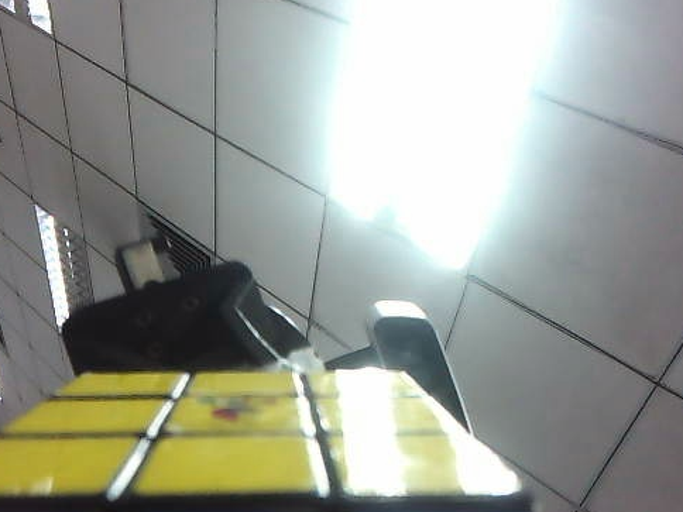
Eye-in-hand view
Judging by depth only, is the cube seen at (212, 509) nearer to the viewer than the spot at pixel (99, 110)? Yes
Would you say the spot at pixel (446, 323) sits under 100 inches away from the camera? Yes
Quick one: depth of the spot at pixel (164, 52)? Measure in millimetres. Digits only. 2490
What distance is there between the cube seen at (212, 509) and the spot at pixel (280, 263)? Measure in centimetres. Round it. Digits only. 247
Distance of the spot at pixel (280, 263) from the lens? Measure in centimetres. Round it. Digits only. 253
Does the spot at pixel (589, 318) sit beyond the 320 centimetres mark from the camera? No
